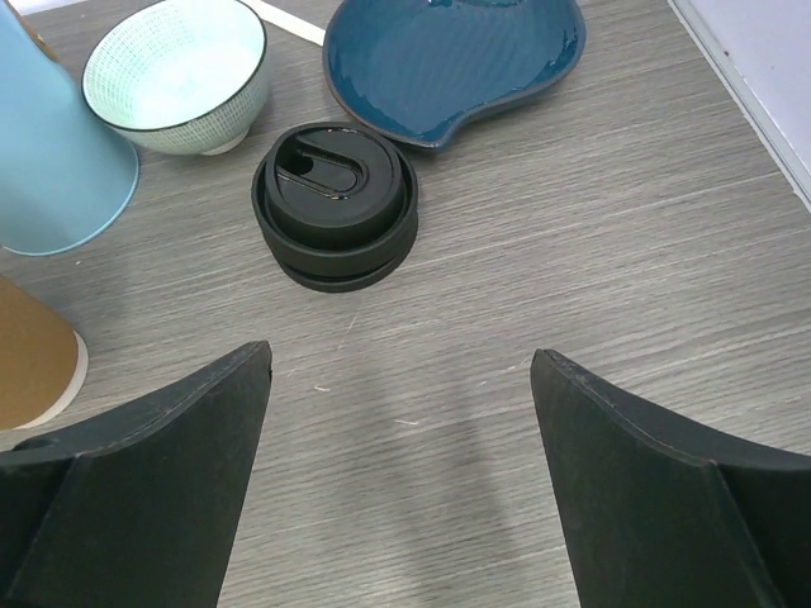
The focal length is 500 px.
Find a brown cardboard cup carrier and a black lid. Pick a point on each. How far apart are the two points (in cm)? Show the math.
Brown cardboard cup carrier: at (43, 355), depth ≈ 24.4 cm
Black lid: at (333, 193), depth ≈ 25.3 cm
Gap across the image ≈ 16.5 cm
Depth gap = 25.3 − 24.4 = 0.9 cm
Total distance = √(gap across the image² + depth gap²) = √(16.5² + 0.9²) = 16.5 cm
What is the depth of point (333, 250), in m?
0.252
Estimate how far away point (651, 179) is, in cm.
29.1
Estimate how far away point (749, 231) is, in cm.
27.1
